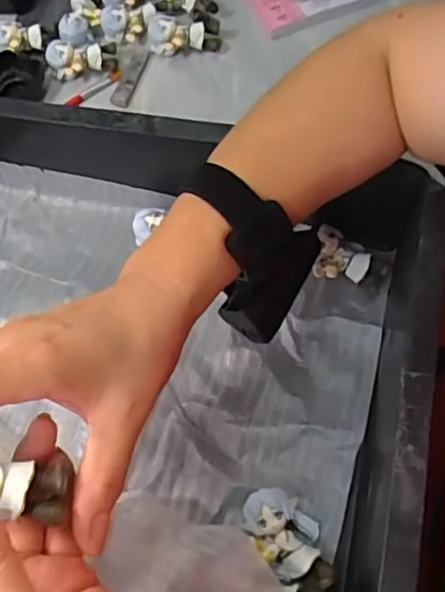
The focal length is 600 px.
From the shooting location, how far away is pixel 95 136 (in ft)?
1.355

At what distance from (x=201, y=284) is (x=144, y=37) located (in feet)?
1.071

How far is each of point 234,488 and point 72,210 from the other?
250mm

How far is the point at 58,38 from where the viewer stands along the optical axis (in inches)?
20.39

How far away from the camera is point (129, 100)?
521 millimetres

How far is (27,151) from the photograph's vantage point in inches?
17.48

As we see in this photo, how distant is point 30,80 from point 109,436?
39.3 centimetres

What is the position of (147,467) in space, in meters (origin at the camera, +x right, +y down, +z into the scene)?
(-0.048, 0.109, 0.382)

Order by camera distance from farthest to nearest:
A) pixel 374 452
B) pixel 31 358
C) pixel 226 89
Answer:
pixel 226 89
pixel 374 452
pixel 31 358

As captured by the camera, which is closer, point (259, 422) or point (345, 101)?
point (345, 101)

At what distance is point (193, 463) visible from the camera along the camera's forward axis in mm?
381

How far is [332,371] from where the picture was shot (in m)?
0.403

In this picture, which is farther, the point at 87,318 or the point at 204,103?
the point at 204,103

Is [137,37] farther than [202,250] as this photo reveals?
Yes

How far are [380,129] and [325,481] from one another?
0.209 m

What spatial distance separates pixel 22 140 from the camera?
43.4cm

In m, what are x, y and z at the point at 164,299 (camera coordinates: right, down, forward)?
(-0.027, 0.001, 0.283)

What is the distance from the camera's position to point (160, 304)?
0.923 feet

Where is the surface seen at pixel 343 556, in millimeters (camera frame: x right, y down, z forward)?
(70, 150, 348)

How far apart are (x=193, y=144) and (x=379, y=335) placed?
0.178 m

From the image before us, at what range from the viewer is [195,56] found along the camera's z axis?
0.517 metres

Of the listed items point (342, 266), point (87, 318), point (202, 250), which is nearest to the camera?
point (87, 318)

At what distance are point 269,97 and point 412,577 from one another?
0.820 ft
